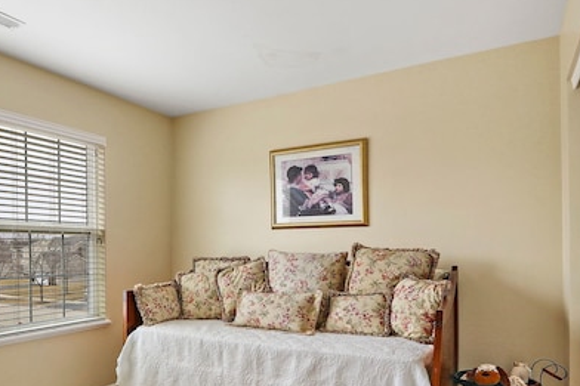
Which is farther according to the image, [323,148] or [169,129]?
[169,129]

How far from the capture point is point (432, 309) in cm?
266

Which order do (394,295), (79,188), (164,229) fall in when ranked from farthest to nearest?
(164,229) → (79,188) → (394,295)

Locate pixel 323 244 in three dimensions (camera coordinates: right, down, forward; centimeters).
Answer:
(25, 42, 368)

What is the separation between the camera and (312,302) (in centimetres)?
300

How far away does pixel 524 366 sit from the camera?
9.07 feet

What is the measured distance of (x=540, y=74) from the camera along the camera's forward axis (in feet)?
10.3

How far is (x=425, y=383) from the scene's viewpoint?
2.23m

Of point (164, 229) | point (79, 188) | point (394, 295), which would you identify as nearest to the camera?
point (394, 295)

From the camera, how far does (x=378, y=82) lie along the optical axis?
3590 mm

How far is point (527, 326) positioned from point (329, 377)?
4.66ft

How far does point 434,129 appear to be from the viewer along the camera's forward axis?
133 inches

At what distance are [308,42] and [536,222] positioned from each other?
72.2 inches

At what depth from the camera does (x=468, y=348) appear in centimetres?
314

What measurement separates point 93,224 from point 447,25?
287cm

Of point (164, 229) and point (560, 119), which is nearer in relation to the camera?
point (560, 119)

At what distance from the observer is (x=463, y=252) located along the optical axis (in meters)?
3.23

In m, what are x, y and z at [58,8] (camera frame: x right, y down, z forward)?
(-1.25, -0.99, 2.44)

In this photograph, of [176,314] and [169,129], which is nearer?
[176,314]

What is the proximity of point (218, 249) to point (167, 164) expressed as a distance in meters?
0.99

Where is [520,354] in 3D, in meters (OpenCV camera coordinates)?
(1.46, 1.04, 3.01)

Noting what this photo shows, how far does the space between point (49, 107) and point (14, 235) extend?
972 millimetres

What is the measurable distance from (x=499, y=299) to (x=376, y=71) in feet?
5.93
